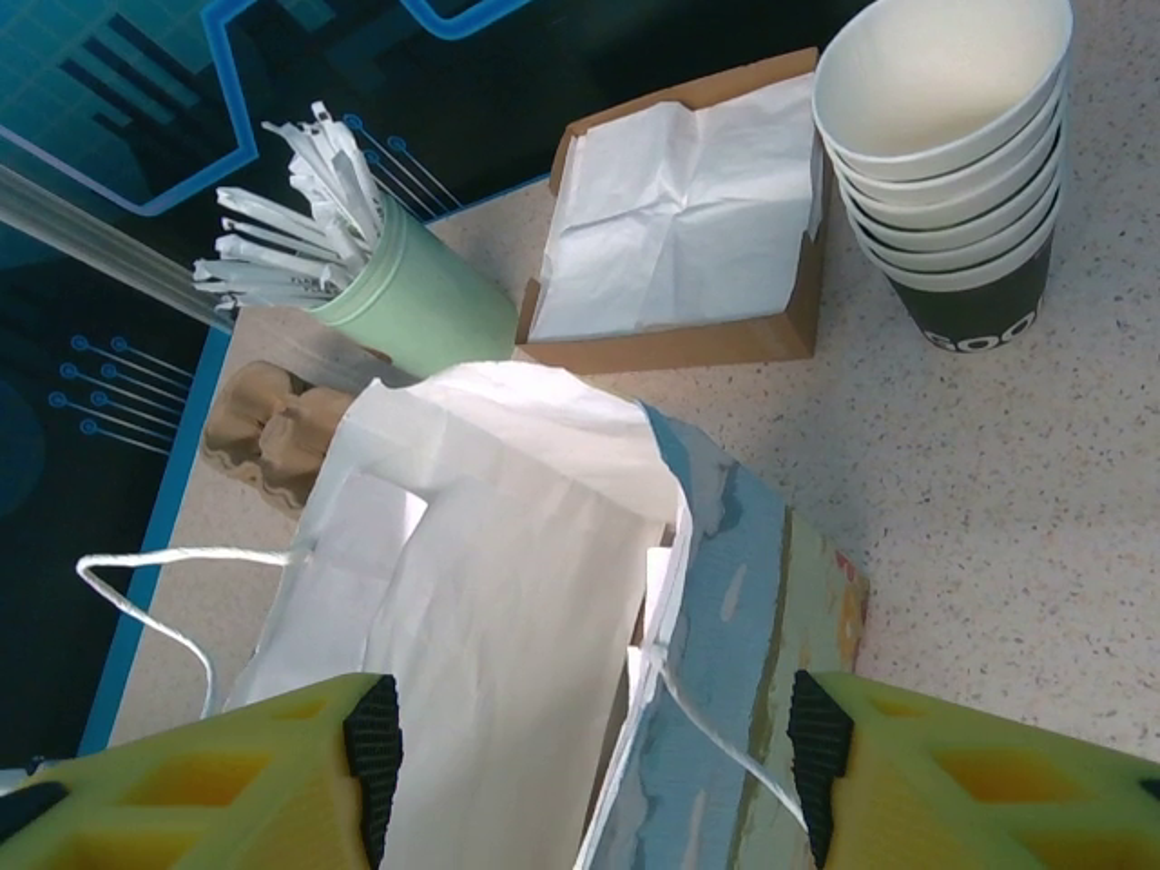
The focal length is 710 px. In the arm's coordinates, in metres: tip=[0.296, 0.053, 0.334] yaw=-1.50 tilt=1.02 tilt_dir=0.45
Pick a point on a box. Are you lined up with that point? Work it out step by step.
Box: at (780, 336)
Spot straight below the gripper: (939, 765)
Gap right in the image ~ -0.037 m
Gap up in the image ~ 0.242 m
Image right, in the arm's axes = (cos(yaw), sin(yaw)) = (cos(-1.50), sin(-1.50)) = (0.071, -0.997)
Image up, in the arm's axes = (-sin(yaw), cos(yaw)) = (0.997, 0.071)
Move = gap right * image right + gap up * image up = -0.037 * (0.071, -0.997) + 0.242 * (0.997, 0.071) = (0.239, 0.054) m
New position = tip + move = (0.296, 0.053) + (0.239, 0.054) = (0.535, 0.107) m
Length of the move = sqrt(0.239**2 + 0.054**2) = 0.245 m
Lined up (within 0.02 m)? 0.245 >= 0.02, so no
